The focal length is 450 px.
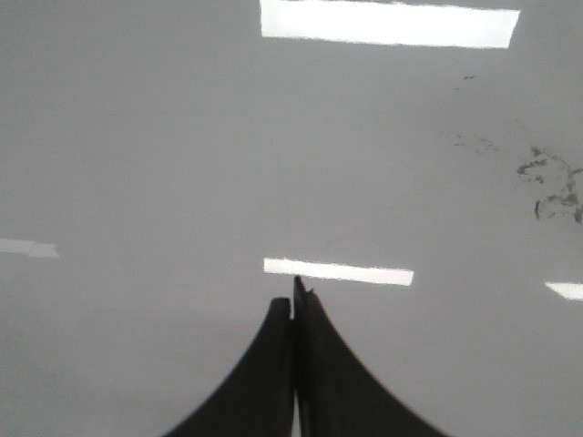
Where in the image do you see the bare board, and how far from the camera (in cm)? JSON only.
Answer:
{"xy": [138, 182], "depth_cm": 35.7}

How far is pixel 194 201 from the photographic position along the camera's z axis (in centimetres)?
35.3

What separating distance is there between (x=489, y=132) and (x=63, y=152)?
34.1 cm

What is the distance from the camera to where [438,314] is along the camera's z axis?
1.094 ft

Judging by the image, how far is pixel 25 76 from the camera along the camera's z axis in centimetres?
37.6

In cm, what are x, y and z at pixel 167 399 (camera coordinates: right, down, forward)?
(-8.8, 13.9, 32.8)

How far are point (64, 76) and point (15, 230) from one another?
132 millimetres

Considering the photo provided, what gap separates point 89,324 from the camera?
1.110ft

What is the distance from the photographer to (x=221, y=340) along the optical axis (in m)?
0.334

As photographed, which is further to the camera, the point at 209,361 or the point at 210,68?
the point at 210,68

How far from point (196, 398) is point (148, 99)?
0.236 metres

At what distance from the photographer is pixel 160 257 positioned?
346 mm

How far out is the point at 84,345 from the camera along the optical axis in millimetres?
336

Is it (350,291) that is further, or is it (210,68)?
(210,68)

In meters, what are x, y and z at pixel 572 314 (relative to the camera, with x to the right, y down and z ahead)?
(0.207, 0.078, 0.330)

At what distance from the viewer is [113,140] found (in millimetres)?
364

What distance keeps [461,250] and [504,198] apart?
5.4cm
